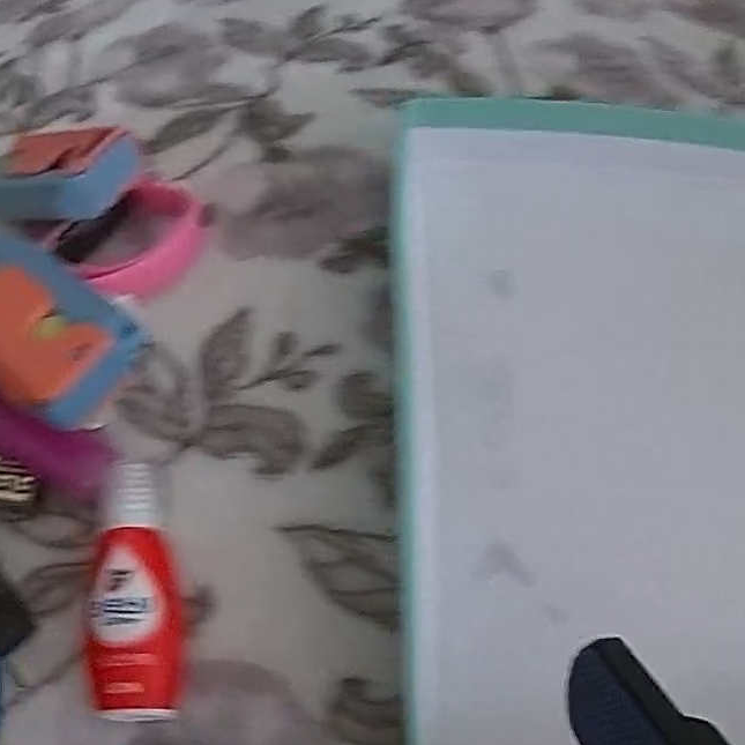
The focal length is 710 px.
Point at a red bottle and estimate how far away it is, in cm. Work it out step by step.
Pixel: (133, 602)
Edges: (88, 591), (179, 591)
Span in pixels = 179 - 88 = 91 px
Actual span: about 2.6 cm
Distance from the camera = focal length * actual span / span in pixels = 710 * 2.6 / 91 = 20.3 cm
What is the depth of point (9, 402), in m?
0.210
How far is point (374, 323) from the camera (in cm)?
23.6
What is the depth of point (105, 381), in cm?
19.7
